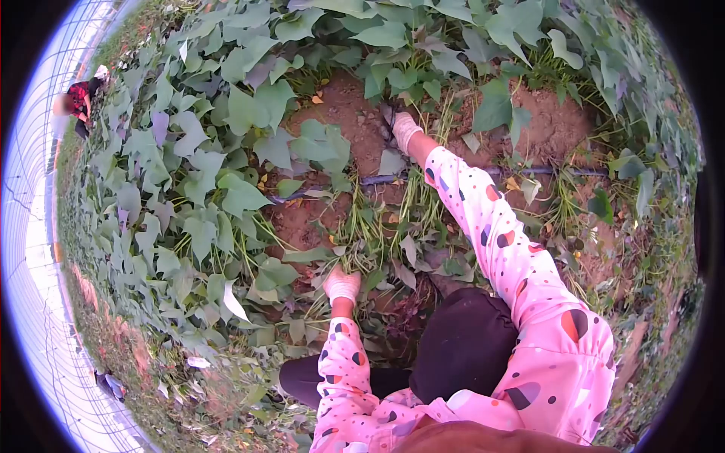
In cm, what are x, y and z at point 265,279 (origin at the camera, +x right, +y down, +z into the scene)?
(-21.1, 12.6, 48.9)

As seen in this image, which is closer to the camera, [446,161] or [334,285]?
[446,161]

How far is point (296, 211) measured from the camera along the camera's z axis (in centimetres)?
64.5

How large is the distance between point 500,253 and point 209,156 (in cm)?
47.5

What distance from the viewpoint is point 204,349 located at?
544 mm

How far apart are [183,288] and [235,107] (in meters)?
0.45

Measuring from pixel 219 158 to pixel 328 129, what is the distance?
8.03 inches

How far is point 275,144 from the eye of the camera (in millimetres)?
369

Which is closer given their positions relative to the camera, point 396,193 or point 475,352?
point 475,352

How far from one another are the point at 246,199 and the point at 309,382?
474 mm

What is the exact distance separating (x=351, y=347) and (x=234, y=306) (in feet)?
0.87

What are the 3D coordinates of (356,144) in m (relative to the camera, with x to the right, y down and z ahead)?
(-0.002, -0.208, 0.580)

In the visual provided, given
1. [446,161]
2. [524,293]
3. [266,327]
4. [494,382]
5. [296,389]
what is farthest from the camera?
[266,327]

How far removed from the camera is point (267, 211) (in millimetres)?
658

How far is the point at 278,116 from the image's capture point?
12.50 inches

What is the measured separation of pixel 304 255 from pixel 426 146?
35.7 centimetres

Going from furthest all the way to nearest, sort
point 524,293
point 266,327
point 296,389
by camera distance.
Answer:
point 266,327, point 296,389, point 524,293

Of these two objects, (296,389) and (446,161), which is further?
(296,389)

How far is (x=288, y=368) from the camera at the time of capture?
51.1 cm

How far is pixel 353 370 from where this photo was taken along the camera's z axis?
39.8cm

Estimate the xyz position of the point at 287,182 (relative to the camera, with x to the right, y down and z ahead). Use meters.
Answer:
(-0.165, -0.100, 0.527)

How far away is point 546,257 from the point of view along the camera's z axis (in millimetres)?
220

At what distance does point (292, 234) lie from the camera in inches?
25.64
